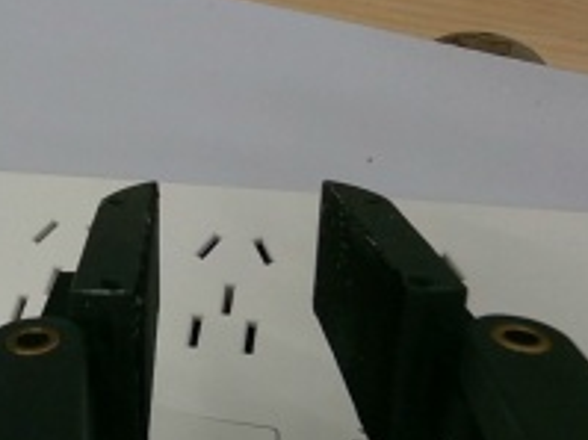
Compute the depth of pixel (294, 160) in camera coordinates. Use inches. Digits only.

8.2

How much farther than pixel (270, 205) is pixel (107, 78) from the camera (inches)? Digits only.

2.5

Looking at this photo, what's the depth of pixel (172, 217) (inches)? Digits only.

6.5

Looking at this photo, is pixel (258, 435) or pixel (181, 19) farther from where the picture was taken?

pixel (181, 19)

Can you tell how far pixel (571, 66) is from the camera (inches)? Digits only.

10.5

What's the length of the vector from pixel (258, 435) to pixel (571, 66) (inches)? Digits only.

8.0

